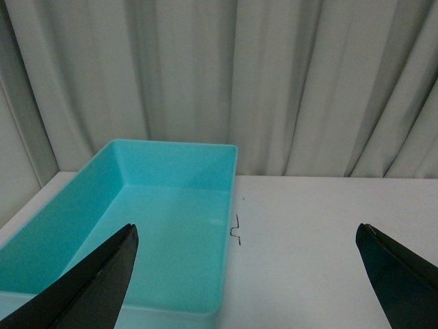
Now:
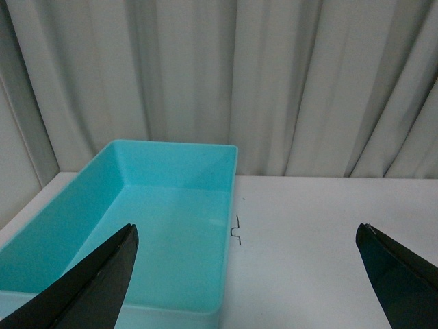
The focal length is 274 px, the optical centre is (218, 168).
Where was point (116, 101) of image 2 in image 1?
[115, 101]
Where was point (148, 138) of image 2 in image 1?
[148, 138]
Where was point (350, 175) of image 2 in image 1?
[350, 175]
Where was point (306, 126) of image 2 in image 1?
[306, 126]
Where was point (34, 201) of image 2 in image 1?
[33, 200]
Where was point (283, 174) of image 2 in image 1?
[283, 174]
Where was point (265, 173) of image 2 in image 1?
[265, 172]
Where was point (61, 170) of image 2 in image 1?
[60, 169]
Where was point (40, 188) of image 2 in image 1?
[39, 187]
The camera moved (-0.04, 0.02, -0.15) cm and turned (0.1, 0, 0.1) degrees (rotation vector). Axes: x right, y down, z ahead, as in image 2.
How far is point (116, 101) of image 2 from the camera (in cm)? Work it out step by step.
Same point in image 1: (115, 101)
Lens distortion: small
Without the rotation = (115, 101) rotated by (-0.1, 0, -0.1) degrees = (115, 102)
Parallax in x = 115 - 116 = -1 px, too small to triangulate
Depth: about 50.1 cm
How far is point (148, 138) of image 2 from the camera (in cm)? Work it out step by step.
Same point in image 1: (148, 138)
Lens distortion: small
Without the rotation = (148, 138) rotated by (-0.1, 0, -0.1) degrees = (148, 139)
Parallax in y = 139 - 138 = 1 px, too small to triangulate
Depth: about 55.0 cm
